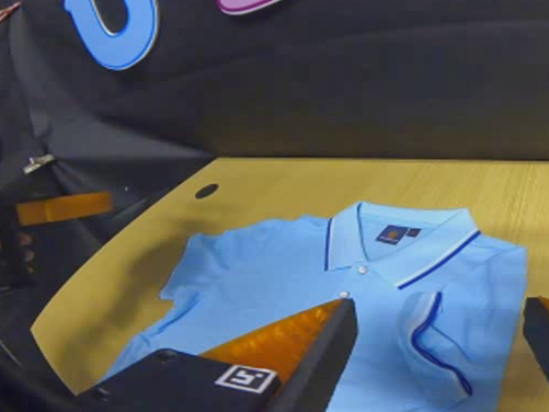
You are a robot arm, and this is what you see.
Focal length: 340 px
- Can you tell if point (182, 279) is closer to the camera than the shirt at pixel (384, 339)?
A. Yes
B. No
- B.
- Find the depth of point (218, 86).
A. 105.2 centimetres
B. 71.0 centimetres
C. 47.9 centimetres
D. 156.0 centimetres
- C.
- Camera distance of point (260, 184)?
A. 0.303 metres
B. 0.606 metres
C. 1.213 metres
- B.
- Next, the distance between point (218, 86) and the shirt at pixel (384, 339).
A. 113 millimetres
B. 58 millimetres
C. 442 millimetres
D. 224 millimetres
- C.
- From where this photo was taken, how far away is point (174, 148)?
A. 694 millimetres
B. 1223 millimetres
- A.
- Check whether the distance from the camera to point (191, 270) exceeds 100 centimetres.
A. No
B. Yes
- A.
